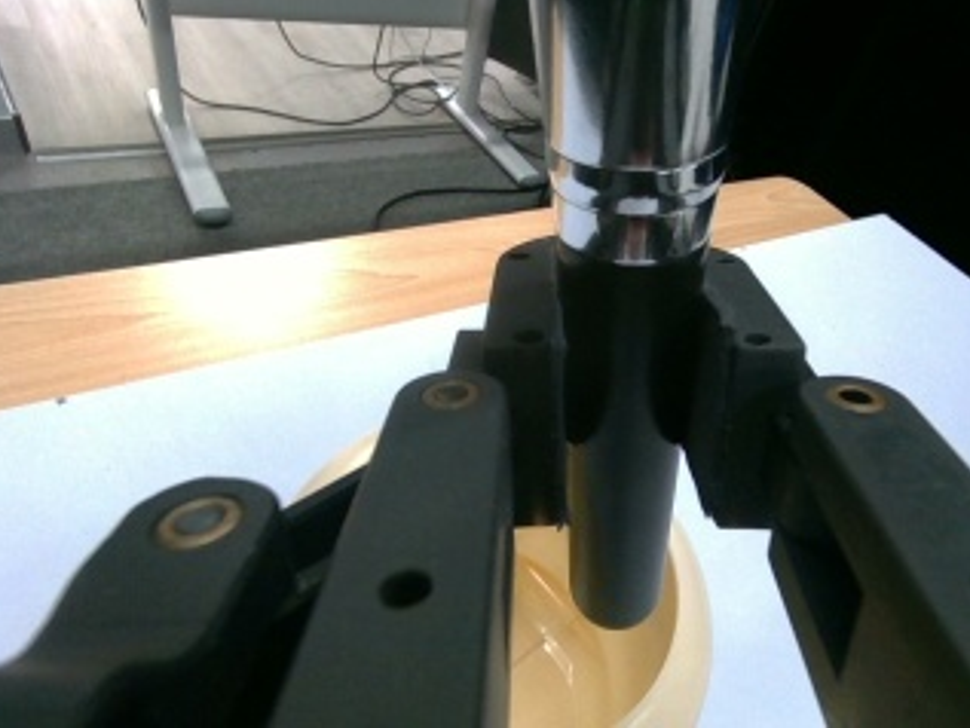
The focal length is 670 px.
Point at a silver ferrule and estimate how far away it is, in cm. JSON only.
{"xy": [634, 47], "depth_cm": 7.2}
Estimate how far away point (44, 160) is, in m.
1.301
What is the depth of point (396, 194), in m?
1.569
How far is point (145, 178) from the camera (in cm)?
135.0
